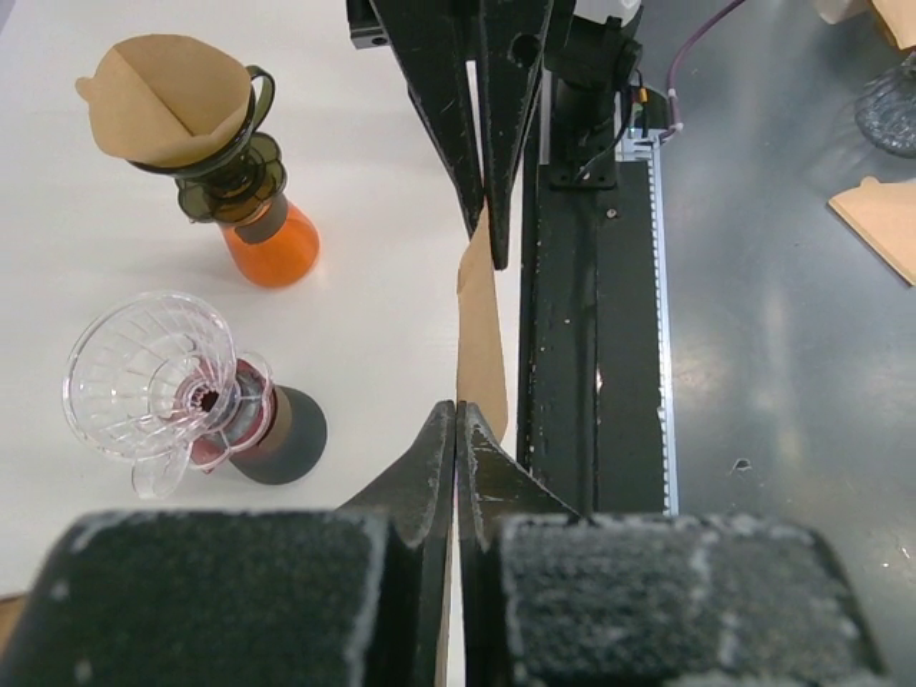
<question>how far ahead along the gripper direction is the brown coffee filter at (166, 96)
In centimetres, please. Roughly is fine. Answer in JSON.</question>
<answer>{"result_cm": 33}</answer>
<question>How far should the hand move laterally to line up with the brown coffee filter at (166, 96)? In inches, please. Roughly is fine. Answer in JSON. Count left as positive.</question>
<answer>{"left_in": 9}</answer>
